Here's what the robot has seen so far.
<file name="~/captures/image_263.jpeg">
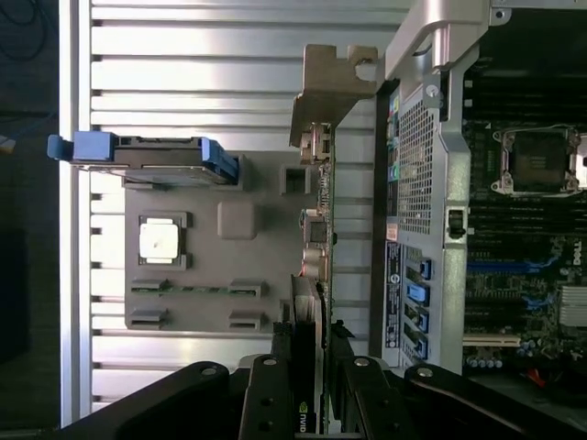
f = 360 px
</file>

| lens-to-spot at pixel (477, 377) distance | 15.4 inches. |
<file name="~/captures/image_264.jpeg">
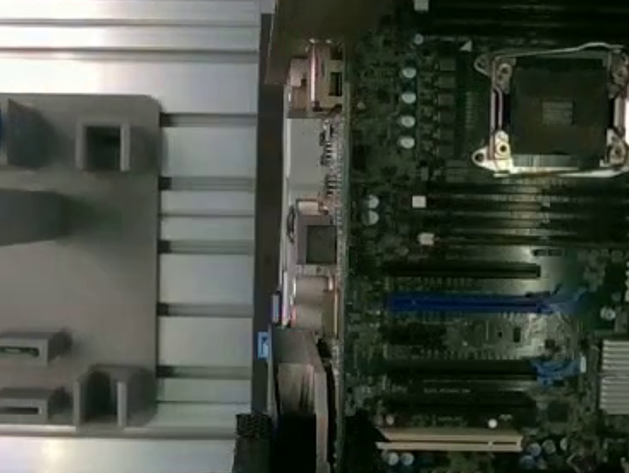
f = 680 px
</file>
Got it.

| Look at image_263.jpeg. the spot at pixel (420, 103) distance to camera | 11.9 inches. |
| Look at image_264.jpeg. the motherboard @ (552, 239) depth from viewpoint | 16.4 inches. |
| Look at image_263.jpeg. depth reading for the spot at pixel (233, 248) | 16.4 inches. |
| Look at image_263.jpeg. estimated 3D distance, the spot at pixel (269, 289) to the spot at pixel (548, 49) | 14.2 inches. |
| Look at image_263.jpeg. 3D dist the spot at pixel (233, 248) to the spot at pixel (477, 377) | 12.0 inches. |
